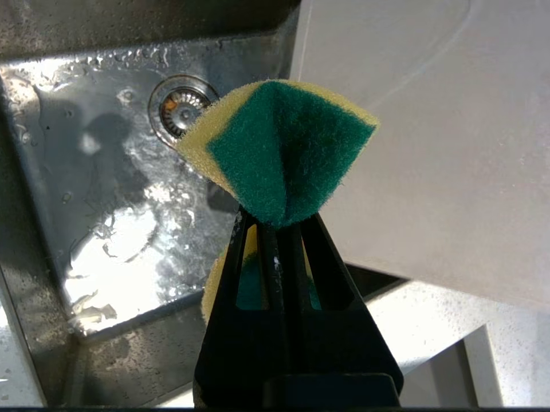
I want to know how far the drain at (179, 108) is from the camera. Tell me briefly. That's 556 mm.
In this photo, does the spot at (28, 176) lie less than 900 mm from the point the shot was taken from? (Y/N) Y
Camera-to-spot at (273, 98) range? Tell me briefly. The spot at (273, 98) sits about 109 mm away.
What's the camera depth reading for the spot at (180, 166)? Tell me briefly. Maybe 550 mm.
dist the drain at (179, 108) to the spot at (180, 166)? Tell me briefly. They're about 88 mm apart.
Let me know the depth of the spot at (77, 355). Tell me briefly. 439 mm, roughly.
